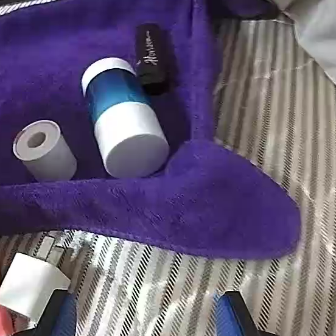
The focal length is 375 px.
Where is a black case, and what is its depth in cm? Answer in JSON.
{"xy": [154, 58], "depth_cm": 25.1}
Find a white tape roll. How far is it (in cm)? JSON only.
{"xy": [45, 148], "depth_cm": 20.0}
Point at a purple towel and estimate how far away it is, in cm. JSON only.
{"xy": [40, 58], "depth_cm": 30.5}
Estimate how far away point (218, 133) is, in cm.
22.5
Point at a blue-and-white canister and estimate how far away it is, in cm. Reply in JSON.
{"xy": [123, 117], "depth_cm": 19.2}
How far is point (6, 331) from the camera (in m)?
0.175
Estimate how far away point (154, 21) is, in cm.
28.5
